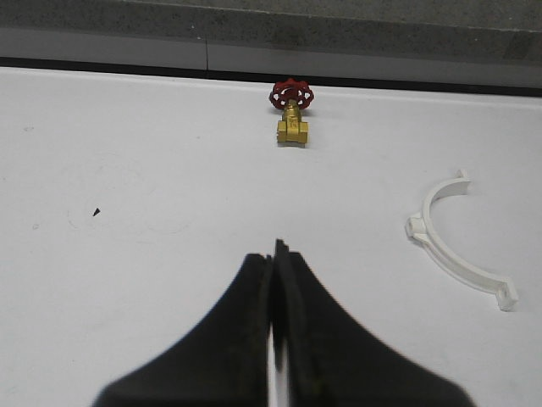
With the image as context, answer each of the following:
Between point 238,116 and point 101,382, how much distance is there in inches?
12.28

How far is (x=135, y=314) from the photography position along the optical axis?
32.4cm

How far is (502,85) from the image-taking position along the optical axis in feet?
1.841

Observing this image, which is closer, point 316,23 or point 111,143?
point 111,143

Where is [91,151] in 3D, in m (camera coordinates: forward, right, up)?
(0.441, -0.191, 0.035)

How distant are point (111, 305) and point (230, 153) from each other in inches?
7.79

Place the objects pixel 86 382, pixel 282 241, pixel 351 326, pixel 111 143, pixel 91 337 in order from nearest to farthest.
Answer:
pixel 351 326 < pixel 86 382 < pixel 91 337 < pixel 282 241 < pixel 111 143

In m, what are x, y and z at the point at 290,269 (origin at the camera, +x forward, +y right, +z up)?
(0.112, 0.005, -0.023)

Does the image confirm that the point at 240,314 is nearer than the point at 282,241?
Yes

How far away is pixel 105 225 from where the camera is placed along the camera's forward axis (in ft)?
1.243

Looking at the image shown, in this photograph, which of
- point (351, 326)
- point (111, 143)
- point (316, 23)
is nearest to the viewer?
point (351, 326)

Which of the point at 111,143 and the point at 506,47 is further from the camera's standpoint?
the point at 506,47

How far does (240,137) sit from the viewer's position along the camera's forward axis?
1.552 ft

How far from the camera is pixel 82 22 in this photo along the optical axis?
49.0cm

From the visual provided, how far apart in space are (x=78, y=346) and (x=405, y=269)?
0.271 m

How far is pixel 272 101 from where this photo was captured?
496 mm

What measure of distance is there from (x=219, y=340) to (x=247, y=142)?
1.319ft

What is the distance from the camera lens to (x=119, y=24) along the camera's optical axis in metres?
0.492

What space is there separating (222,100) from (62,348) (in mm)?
322

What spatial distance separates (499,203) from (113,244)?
1.248 feet

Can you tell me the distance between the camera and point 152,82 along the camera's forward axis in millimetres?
532

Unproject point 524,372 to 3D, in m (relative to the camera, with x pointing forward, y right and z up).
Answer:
(0.314, 0.190, -0.141)

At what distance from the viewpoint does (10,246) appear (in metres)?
0.357
